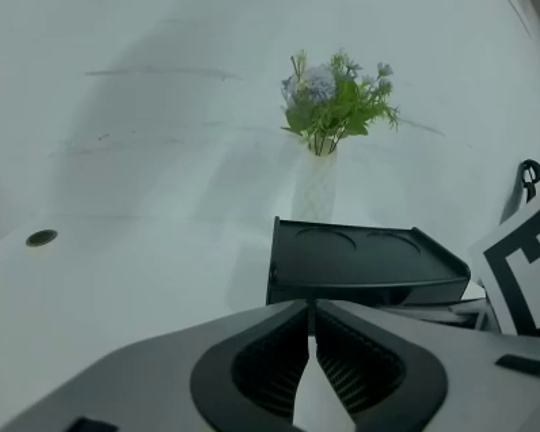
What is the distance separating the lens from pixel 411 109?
0.431 meters

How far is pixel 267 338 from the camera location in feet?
0.248

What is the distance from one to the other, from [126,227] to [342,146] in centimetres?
48.8

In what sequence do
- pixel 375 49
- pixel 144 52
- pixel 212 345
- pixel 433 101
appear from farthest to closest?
pixel 433 101 → pixel 375 49 → pixel 144 52 → pixel 212 345

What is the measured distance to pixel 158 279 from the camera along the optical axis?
27.3cm

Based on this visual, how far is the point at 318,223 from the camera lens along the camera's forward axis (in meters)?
0.277

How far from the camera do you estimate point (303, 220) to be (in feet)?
1.012

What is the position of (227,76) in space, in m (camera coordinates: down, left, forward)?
(-0.257, 0.089, 0.342)

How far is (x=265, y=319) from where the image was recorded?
88 millimetres

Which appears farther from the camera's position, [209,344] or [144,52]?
[144,52]

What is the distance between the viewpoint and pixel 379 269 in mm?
187

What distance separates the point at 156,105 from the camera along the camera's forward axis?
1.104ft

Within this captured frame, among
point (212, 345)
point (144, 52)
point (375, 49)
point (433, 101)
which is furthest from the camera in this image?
point (433, 101)

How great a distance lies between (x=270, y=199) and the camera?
44.5 cm

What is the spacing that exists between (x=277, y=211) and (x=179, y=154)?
0.758 feet

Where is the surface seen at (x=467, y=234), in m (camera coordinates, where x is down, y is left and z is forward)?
(0.104, -0.942, 0.711)

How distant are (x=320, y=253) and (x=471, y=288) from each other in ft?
0.947

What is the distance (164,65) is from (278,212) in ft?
1.217

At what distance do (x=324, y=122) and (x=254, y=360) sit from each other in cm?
25.9

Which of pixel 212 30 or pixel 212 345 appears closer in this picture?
pixel 212 345

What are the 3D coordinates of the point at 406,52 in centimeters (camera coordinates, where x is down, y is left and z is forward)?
(-43.7, -34.0, 36.8)

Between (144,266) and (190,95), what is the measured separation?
0.299 m

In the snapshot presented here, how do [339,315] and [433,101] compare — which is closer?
[339,315]
